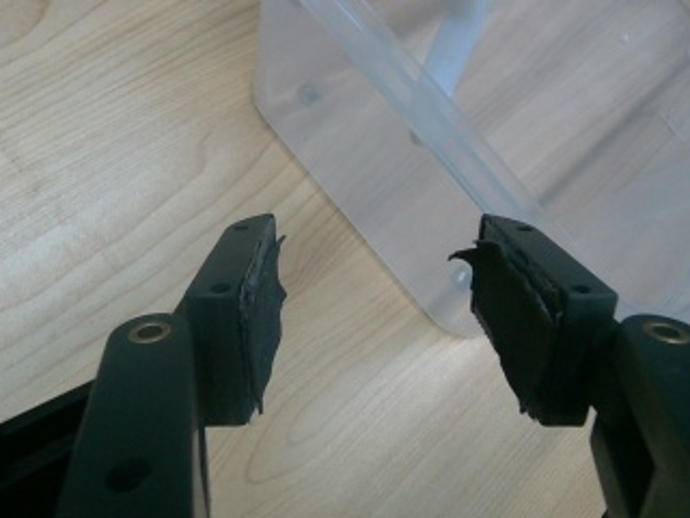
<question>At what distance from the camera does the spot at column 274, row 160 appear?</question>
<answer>approximately 22.4 cm</answer>
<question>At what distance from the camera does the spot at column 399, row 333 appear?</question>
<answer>approximately 21.9 cm</answer>
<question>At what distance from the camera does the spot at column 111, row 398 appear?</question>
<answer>approximately 6.0 cm</answer>
